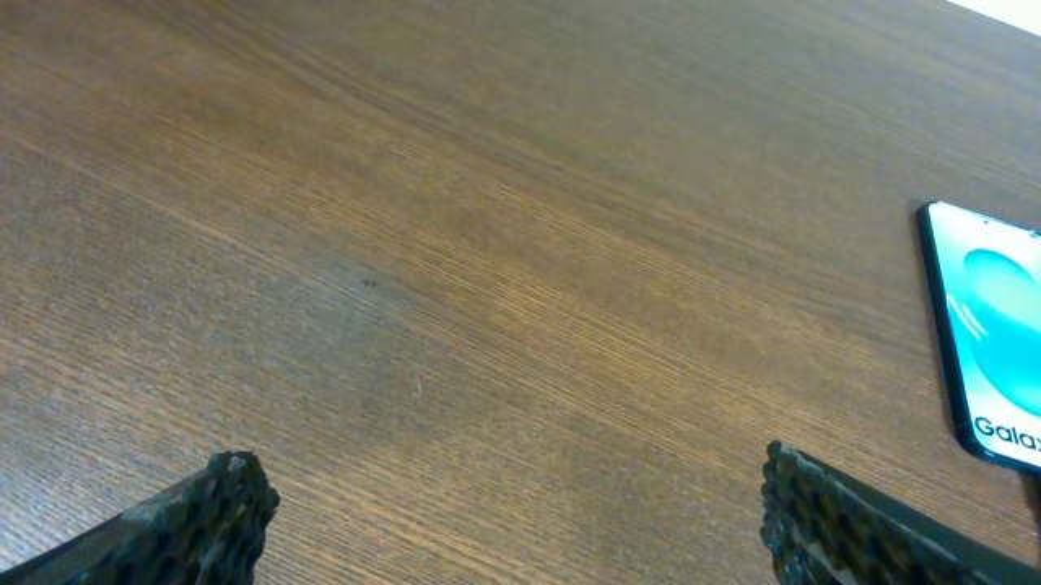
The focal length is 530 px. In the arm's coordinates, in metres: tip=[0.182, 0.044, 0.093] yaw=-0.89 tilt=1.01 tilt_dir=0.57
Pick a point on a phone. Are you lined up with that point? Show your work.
Phone: pixel (981, 251)
Spot straight below the gripper: (467, 542)
Gap right in the picture ≈ 0.280 m
Gap up in the picture ≈ 0.154 m
Picture right, in the arm's axes = (cos(yaw), sin(yaw)) = (cos(-0.89), sin(-0.89)) = (0.629, -0.777)
Picture up, in the arm's axes = (-sin(yaw), cos(yaw)) = (0.777, 0.629)
Move = gap right × picture right + gap up × picture up = 0.280 × (0.629, -0.777) + 0.154 × (0.777, 0.629) = (0.296, -0.121) m
New position = tip + move = (0.182, 0.044) + (0.296, -0.121) = (0.478, -0.077) m
Distance to move = √(0.296² + (-0.121)²) = 0.320 m
Lined up (within 0.02 m)? 0.320 ≥ 0.02, so no
